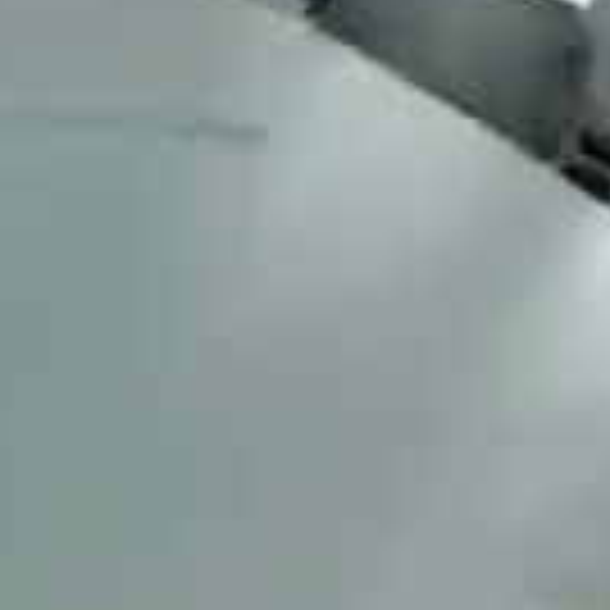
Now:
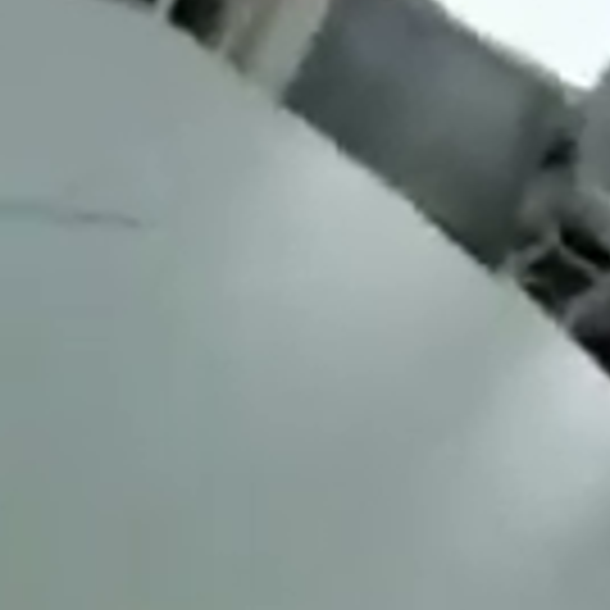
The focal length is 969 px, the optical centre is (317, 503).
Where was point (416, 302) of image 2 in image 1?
[501, 194]
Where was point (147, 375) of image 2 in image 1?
[316, 251]
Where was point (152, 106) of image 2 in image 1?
[224, 39]
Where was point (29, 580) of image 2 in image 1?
[288, 405]
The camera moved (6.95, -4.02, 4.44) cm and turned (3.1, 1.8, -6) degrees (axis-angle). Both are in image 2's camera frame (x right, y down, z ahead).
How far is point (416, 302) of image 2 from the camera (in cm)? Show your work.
Match in image 1: (501, 194)
Lens distortion: too large to triangulate
Estimated depth ≈ 68.0 cm
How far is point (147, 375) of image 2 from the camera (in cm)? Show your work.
Match in image 1: (316, 251)
Lens distortion: too large to triangulate
Estimated depth ≈ 41.1 cm
